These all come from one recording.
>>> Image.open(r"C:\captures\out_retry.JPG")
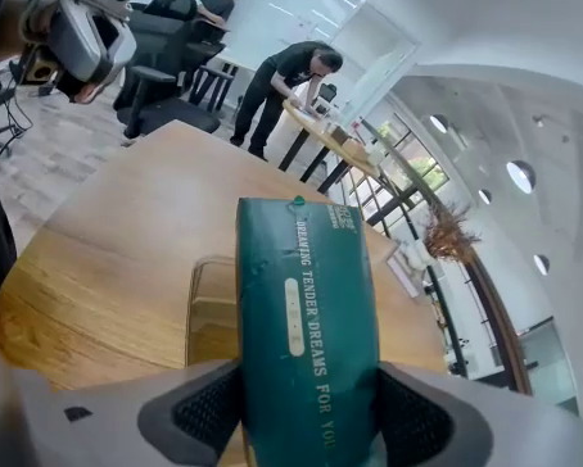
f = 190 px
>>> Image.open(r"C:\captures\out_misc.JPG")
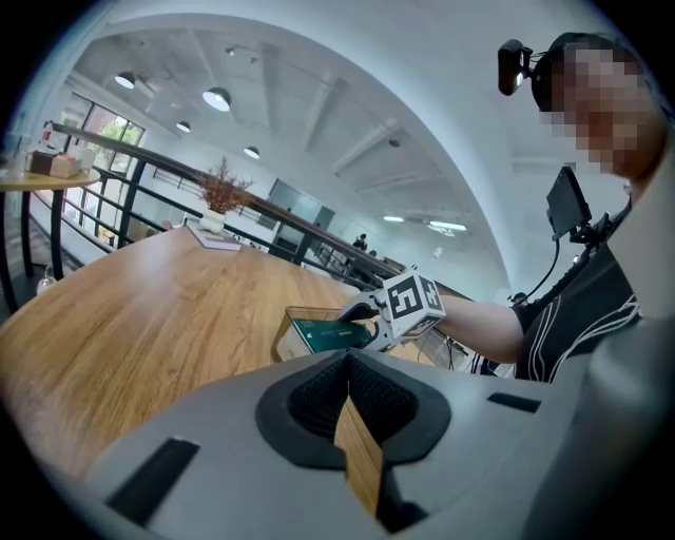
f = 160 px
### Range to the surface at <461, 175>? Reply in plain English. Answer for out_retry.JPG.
Estimated at 454.4 centimeters.

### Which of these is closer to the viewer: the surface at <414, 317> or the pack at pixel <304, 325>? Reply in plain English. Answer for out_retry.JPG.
The pack at pixel <304, 325> is closer.

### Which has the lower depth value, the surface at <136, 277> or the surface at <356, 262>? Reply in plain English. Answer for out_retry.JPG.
Pretty sure it's the surface at <356, 262>.

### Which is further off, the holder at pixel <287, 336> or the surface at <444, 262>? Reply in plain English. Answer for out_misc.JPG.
The farther one is the surface at <444, 262>.

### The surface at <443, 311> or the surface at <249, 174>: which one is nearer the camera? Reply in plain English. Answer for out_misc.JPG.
The surface at <443, 311>, it seems.

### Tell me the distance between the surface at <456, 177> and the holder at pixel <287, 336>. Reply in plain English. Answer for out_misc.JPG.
201.1 centimeters or so.

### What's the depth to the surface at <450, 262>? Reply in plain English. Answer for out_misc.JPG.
I'd say 443.8 centimeters.

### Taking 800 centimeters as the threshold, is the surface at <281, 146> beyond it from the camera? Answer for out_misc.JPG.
No

